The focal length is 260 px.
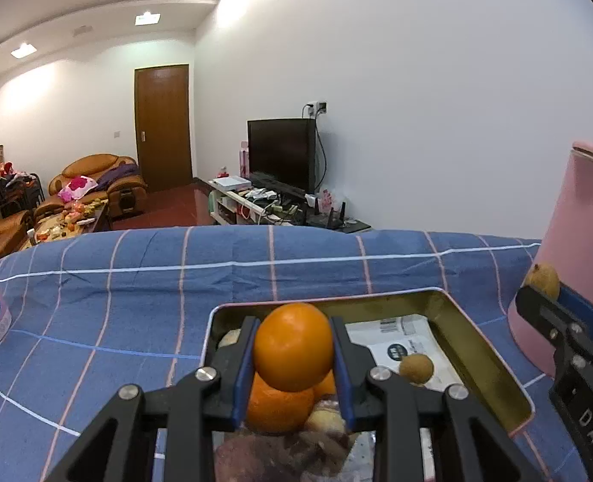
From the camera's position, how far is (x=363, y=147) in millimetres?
1298

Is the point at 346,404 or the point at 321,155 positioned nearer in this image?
the point at 346,404

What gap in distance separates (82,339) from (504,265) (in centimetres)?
49.4

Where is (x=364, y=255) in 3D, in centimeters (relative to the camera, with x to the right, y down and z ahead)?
(6.7, 1.4, 25.5)

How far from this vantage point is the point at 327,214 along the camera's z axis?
1.40 metres

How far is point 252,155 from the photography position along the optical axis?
1.97 m

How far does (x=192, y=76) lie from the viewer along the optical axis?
3419 mm

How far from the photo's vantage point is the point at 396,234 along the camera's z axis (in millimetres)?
281

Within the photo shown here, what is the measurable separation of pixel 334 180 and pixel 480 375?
1.46m

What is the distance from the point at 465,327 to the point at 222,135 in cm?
314.0

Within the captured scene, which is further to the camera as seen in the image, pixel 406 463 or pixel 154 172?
pixel 154 172

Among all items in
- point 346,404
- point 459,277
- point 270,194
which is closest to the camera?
point 346,404

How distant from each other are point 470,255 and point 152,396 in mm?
321

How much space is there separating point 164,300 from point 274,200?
1426 millimetres

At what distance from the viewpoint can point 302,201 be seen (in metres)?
1.50

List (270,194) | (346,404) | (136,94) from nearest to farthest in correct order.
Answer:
(346,404)
(270,194)
(136,94)

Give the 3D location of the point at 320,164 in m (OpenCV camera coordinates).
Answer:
(0.148, -0.472, 1.561)

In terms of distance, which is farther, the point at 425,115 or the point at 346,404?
the point at 425,115

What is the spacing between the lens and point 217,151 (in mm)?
3079

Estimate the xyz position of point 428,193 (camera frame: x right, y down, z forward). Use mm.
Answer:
(586, -221, 1053)

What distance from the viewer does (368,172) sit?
130.9cm

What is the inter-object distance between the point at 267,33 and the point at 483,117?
1854 mm

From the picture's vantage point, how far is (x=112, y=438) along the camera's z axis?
43mm
